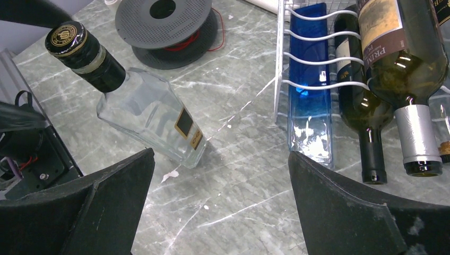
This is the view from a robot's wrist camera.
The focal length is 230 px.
### Which of the wine bottle at pixel column 404, row 53 or the spool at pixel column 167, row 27 would come nearer the other if slid rightward in the camera's view?
A: the spool
B: the wine bottle
A

### After a left-right flip of the image, is the wine bottle at pixel column 404, row 53 to the right or left of the spool?
A: left
B: right
A

### Using a camera frame where z increases straight out from the lens, is the z value of the wine bottle at pixel column 404, row 53 smaller than that of the spool?
A: yes
B: no
A

### For an observer way out past the spool and the wine bottle at pixel column 404, row 53, facing the camera, which would be the foreground object, the wine bottle at pixel column 404, row 53 or the spool?
A: the spool
B: the wine bottle
A

